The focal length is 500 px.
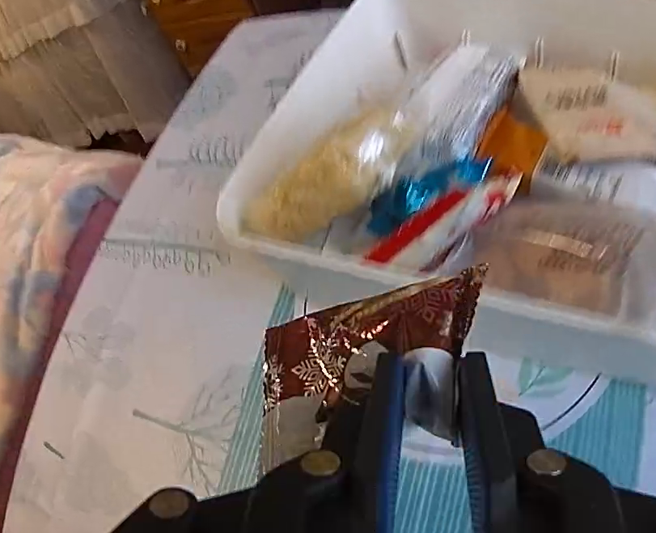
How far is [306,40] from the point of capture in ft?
1.557

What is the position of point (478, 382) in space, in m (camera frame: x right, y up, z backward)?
(0.033, -0.026, -0.105)

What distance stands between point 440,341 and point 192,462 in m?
0.227

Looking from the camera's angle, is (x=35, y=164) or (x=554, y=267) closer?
(x=554, y=267)

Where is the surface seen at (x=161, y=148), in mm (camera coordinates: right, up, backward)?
(-168, 112, -461)

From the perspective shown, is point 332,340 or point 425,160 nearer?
point 332,340

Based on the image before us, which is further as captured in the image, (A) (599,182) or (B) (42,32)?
(B) (42,32)

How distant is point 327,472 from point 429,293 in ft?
0.233

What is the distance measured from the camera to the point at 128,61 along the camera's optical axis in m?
1.295

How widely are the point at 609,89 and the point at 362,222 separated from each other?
189 mm

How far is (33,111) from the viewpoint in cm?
159.3

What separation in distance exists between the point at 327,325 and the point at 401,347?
0.093ft

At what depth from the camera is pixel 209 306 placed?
34.5cm

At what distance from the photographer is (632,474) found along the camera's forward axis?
0.669ft

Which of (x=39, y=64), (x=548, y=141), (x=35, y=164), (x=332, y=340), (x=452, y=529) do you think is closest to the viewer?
(x=332, y=340)

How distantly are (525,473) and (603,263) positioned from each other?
131 mm

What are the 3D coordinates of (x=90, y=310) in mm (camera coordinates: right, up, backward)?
(-204, -38, -386)

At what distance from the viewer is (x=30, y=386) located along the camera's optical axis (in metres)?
0.570

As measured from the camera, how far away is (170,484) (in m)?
0.288

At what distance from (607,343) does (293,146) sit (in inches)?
8.43

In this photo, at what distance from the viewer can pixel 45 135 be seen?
1.703m

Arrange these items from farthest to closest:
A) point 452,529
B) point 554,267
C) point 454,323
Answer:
1. point 452,529
2. point 554,267
3. point 454,323

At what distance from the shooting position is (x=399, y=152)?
8.67 inches
